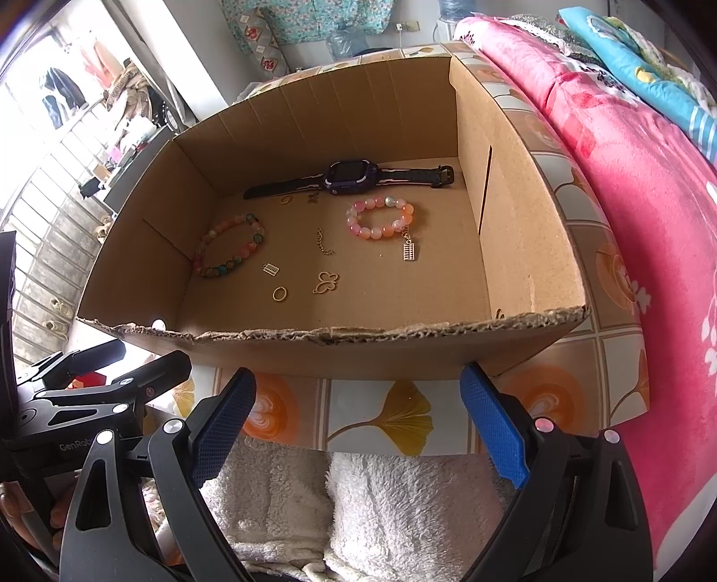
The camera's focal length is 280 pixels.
**Question:** Could you estimate how far the surface at (547, 295) is from the camera?
Options: 7.5 centimetres | 1.9 centimetres | 1.0 centimetres | 3.8 centimetres
**Answer:** 7.5 centimetres

**Question:** Find the difference in distance from the camera, the surface at (463, 173) versus the surface at (374, 507).
Options: 10.1 centimetres | 5.9 centimetres | 3.5 centimetres
**Answer:** 5.9 centimetres

**Question:** please estimate depth for the surface at (473, 477)
Options: 11.2 centimetres | 16.7 centimetres | 24.8 centimetres | 36.9 centimetres
**Answer:** 16.7 centimetres

**Question:** Which of these is closer to the viewer: the surface at (429, 83) or the surface at (494, 175)?
Options: the surface at (494, 175) | the surface at (429, 83)
**Answer:** the surface at (494, 175)

**Question:** Please report the distance between the lens and the surface at (317, 115).
Options: 63.0 centimetres | 36.9 centimetres | 21.6 centimetres
**Answer:** 21.6 centimetres

**Question:** How far is it from the surface at (473, 477) over to the surface at (547, 295)?
Options: 17.2 centimetres | 9.5 centimetres
**Answer:** 17.2 centimetres

